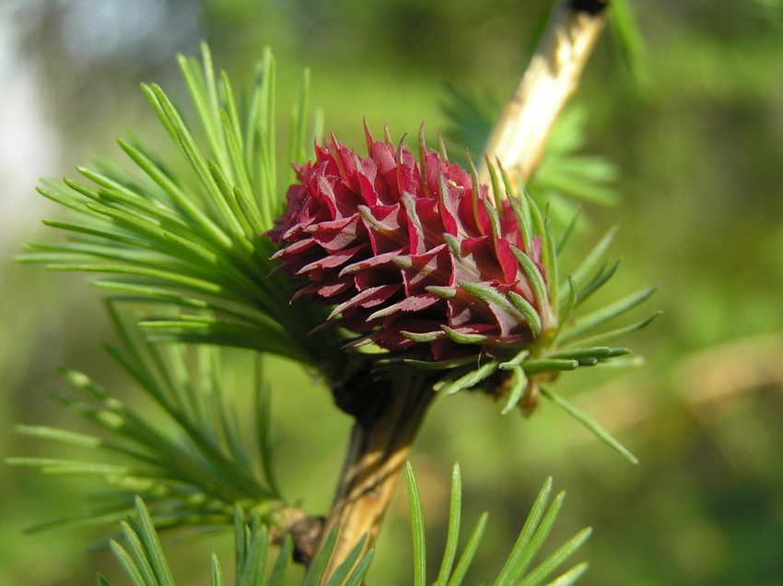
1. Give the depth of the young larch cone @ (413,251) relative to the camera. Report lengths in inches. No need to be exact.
The depth is 2 inches.
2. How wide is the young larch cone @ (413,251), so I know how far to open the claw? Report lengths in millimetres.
I'd put it at 13 millimetres.
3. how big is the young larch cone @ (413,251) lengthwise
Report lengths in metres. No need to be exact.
My estimate is 0.02 metres.
